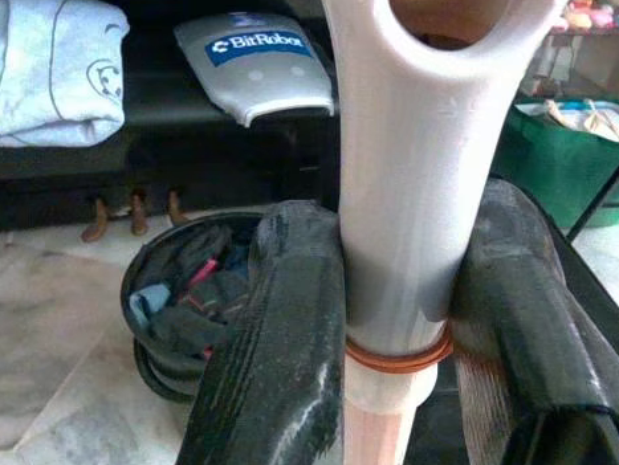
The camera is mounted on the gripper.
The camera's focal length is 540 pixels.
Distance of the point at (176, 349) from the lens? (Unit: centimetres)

63.9 cm

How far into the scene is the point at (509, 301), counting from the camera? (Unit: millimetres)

69 mm

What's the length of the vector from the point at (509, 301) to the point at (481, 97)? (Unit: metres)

0.027 m

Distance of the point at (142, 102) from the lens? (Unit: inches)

26.7 in

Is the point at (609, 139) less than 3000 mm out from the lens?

yep

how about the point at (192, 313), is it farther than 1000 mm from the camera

nope

